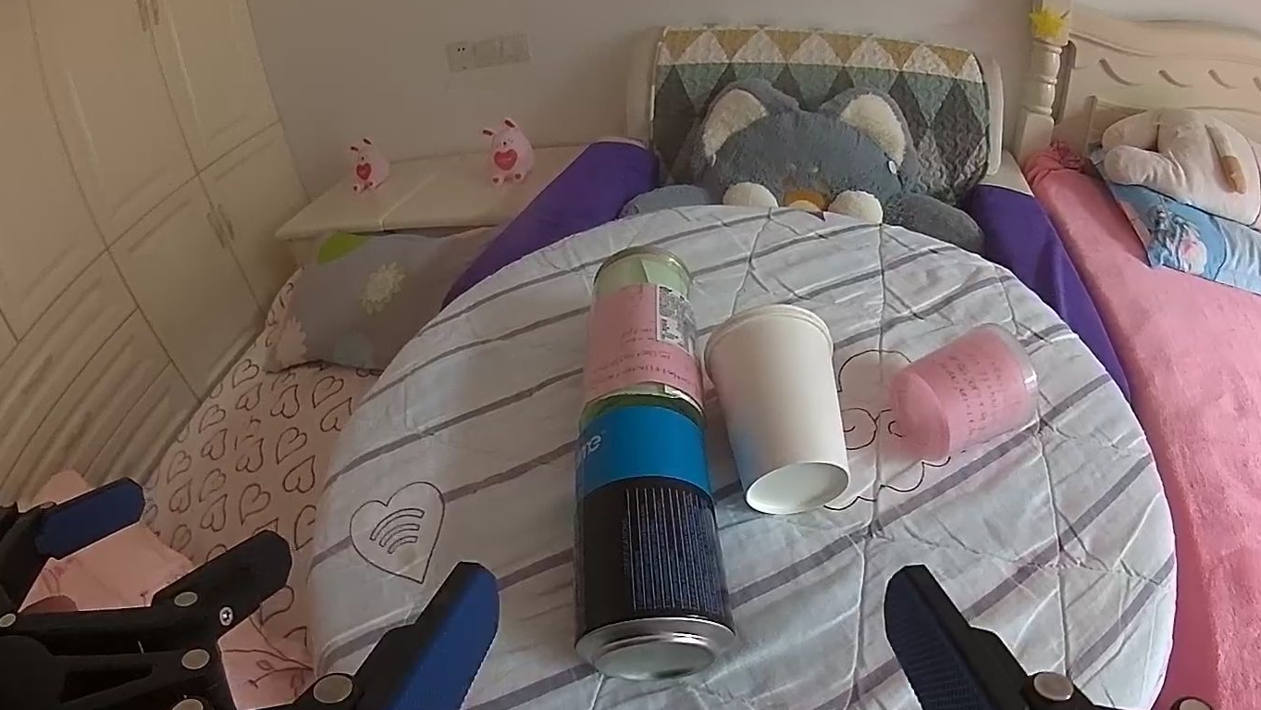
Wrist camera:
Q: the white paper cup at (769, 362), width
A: 5.8cm
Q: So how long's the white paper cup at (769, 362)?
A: 10.9cm
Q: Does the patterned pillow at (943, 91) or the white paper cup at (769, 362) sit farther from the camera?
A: the patterned pillow
